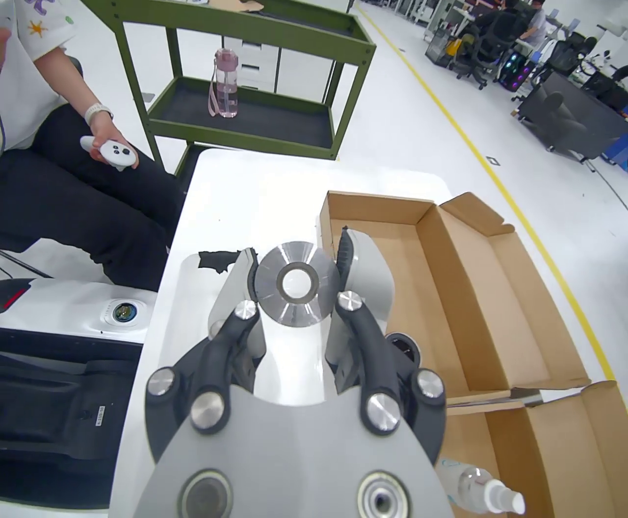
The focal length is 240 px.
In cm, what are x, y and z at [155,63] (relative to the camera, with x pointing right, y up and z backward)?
(-125.5, 155.4, -185.6)

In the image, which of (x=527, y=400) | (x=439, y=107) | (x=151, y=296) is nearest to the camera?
(x=527, y=400)

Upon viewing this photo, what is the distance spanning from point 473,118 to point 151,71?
3.08 metres

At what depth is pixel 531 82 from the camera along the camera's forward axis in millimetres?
3094

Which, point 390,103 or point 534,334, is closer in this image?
point 534,334

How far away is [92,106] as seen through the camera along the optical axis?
48.1cm

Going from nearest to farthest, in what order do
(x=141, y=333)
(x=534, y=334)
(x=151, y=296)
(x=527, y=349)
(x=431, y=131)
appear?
(x=527, y=349), (x=534, y=334), (x=141, y=333), (x=151, y=296), (x=431, y=131)

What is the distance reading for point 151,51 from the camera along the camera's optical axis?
6.421 ft

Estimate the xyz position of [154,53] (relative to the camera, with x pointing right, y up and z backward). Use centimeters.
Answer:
(-133.6, 172.2, -194.4)

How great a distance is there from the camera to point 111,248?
489 mm

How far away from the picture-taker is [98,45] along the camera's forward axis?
1870 mm

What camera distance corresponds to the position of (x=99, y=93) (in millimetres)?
1499

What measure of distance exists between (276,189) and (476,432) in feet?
1.68

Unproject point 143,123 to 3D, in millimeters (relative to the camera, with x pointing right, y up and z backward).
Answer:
(-523, 403, -733)

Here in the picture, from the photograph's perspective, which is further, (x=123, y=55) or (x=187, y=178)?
(x=187, y=178)

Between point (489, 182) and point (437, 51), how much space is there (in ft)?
9.13

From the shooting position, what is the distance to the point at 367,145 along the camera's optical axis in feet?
5.54

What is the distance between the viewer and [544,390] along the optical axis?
0.833 feet

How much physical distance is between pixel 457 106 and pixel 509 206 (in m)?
1.53

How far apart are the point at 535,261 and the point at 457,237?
1538mm

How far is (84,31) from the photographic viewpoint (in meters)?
1.99

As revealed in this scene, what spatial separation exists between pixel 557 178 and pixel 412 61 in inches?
92.25

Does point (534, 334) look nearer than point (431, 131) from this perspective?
Yes
